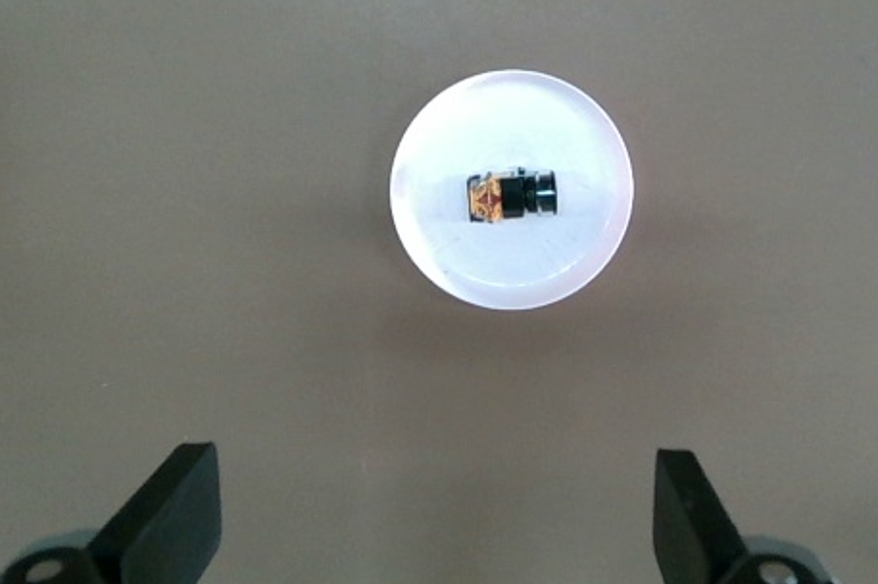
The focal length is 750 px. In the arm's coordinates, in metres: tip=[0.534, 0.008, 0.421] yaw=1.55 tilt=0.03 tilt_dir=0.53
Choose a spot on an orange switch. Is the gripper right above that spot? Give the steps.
Orange switch: at (512, 196)
Where the gripper would land: (465, 197)
Gap right in the image ≈ 0.035 m
Gap up in the image ≈ 0.004 m
Image right, in the arm's axes = (cos(yaw), sin(yaw)) = (cos(1.55), sin(1.55)) = (0.021, 1.000)
Image up, in the arm's axes = (-sin(yaw), cos(yaw)) = (-1.000, 0.021)
Move = gap right × image right + gap up × image up = 0.035 × (0.021, 1.000) + 0.004 × (-1.000, 0.021) = (-0.003, 0.035) m
Goal = tip + move = (0.534, 0.008) + (-0.003, 0.035) = (0.531, 0.043) m
Length of the move = √((-0.003)² + 0.035²) = 0.035 m
Lined up (within 0.02 m)? 0.035 ≥ 0.02, so no
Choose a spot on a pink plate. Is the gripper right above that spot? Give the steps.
Pink plate: at (512, 262)
Where the gripper would land: (465, 197)
Gap right in the image ≈ 0.036 m
Gap up in the image ≈ -0.052 m
Image right, in the arm's axes = (cos(yaw), sin(yaw)) = (cos(1.55), sin(1.55)) = (0.021, 1.000)
Image up, in the arm's axes = (-sin(yaw), cos(yaw)) = (-1.000, 0.021)
Move = gap right × image right + gap up × image up = 0.036 × (0.021, 1.000) + (-0.052) × (-1.000, 0.021) = (0.053, 0.035) m
Goal = tip + move = (0.534, 0.008) + (0.053, 0.035) = (0.587, 0.043) m
Length of the move = √(0.053² + 0.035²) = 0.064 m
Lined up (within 0.02 m)? 0.064 ≥ 0.02, so no
